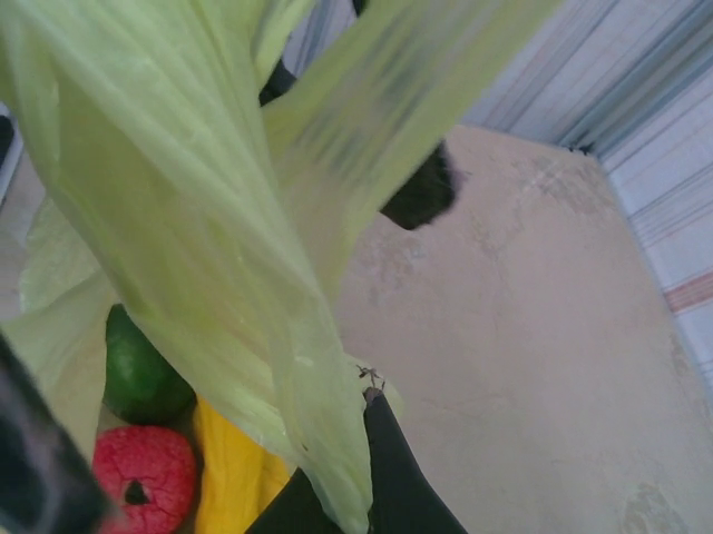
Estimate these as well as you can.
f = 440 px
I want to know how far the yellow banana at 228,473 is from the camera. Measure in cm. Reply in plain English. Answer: The photo places the yellow banana at 228,473 at a depth of 22.6 cm.
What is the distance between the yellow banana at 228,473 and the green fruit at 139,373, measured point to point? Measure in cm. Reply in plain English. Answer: Taking depth into account, the yellow banana at 228,473 and the green fruit at 139,373 are 7.5 cm apart.
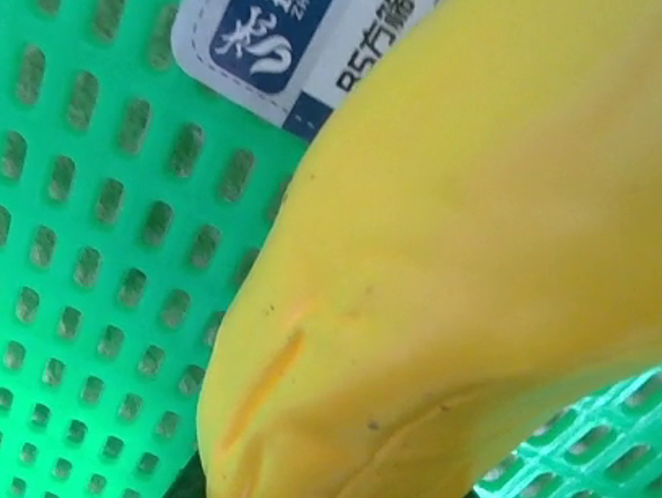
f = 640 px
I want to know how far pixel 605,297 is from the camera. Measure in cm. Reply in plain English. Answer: The photo places pixel 605,297 at a depth of 6.3 cm.
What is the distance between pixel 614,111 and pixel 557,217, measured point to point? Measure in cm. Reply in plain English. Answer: Taking depth into account, pixel 614,111 and pixel 557,217 are 1.1 cm apart.
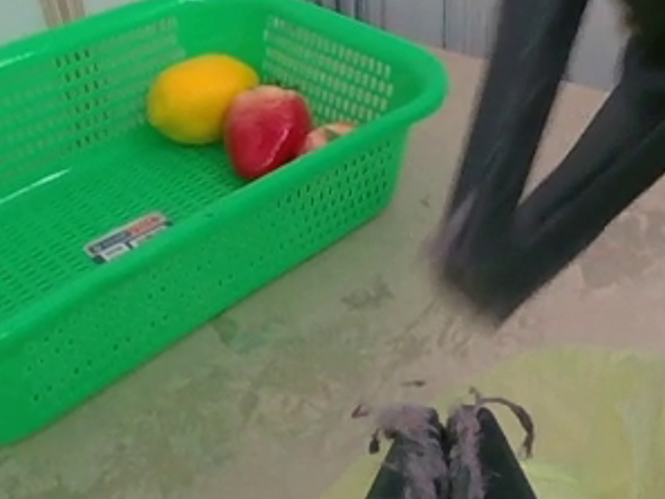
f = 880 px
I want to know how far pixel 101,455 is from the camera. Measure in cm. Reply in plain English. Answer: The photo places pixel 101,455 at a depth of 45.5 cm.
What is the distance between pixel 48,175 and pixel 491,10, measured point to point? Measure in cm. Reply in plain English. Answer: Taking depth into account, pixel 48,175 and pixel 491,10 are 42.4 cm apart.
